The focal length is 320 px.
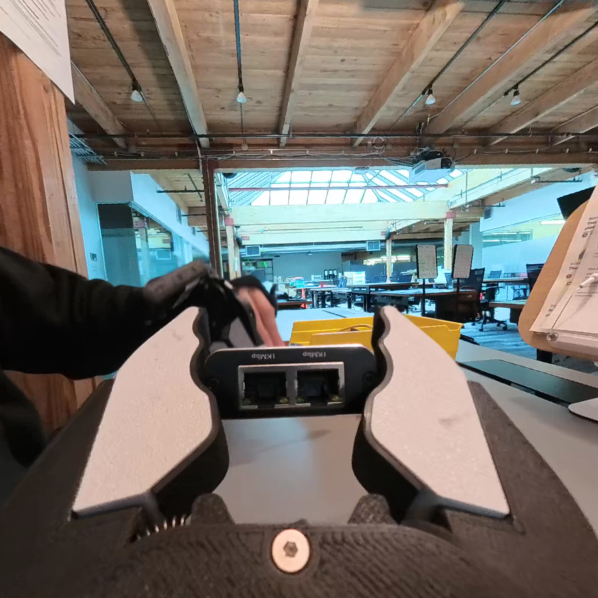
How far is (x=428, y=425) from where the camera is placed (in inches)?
2.89

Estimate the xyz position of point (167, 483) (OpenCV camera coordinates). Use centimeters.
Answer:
(-2.6, 3.7, 5.9)

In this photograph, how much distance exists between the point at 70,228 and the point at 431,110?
18.884 ft

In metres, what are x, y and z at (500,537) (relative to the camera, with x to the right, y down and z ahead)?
(0.035, 0.042, 0.052)

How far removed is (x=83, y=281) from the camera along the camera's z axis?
0.483 meters

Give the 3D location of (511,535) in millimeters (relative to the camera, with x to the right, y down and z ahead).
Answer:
(37, 42, 53)

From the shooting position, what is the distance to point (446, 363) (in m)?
0.095

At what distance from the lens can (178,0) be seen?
3.061 m

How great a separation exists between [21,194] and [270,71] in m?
4.128

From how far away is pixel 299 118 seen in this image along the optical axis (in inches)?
204.58

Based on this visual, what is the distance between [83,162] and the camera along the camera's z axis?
4.922 m

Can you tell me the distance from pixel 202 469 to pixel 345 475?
10.79 inches

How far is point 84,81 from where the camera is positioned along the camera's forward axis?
3857mm

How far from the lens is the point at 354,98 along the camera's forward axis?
15.768 ft

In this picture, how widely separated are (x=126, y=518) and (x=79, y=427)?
1.12 inches

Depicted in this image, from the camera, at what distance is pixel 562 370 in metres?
0.608
